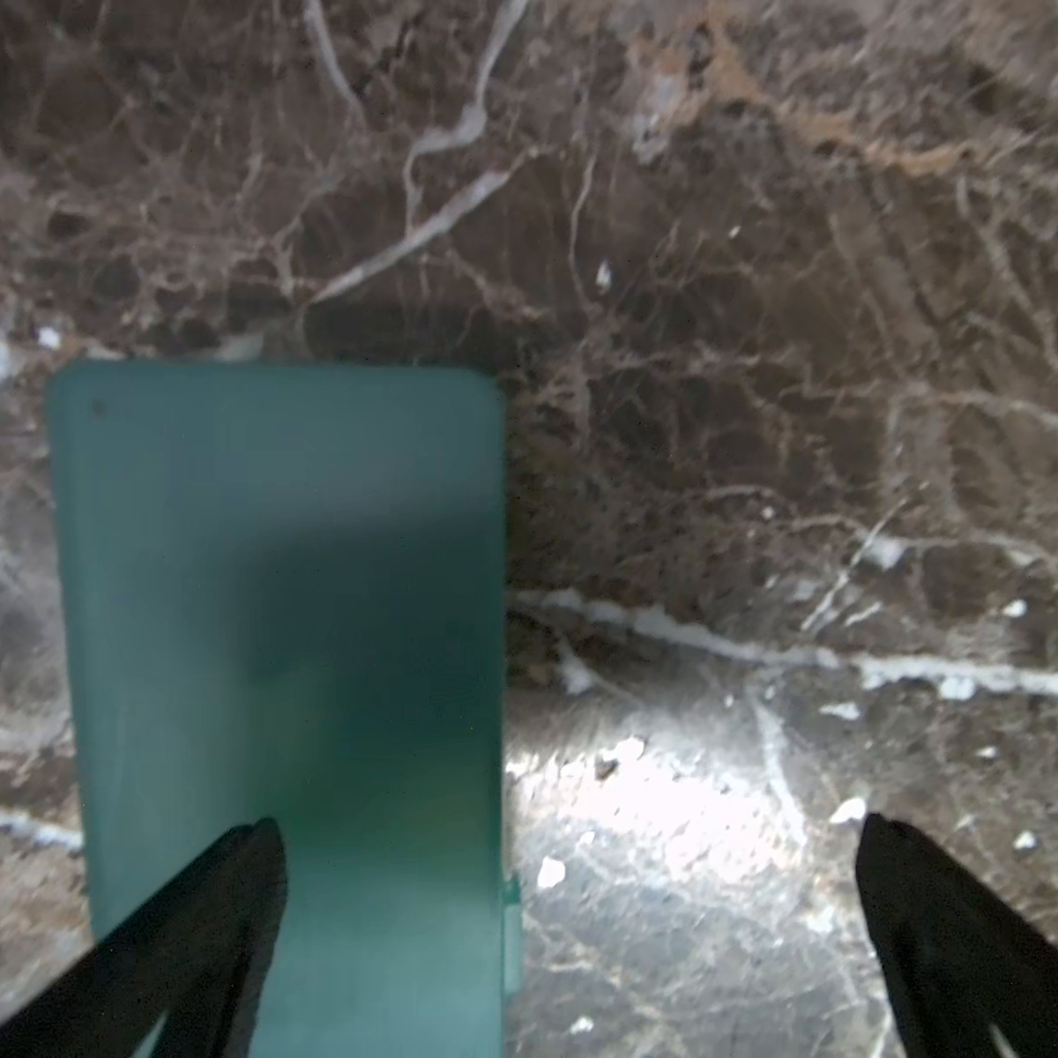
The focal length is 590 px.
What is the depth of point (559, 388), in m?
0.117
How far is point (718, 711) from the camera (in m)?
0.128
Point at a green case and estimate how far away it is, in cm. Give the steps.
Pixel: (284, 504)
Opposite edges: (73, 711), (499, 709)
Size in the image = √((499 - 73)² + (711 - 709)²) = 426 px
Physical size ≈ 6.4 cm
Distance from the camera = focal length · physical size / size in the image = 590 · 6.4 / 426 = 8.9 cm
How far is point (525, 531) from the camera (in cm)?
11.9
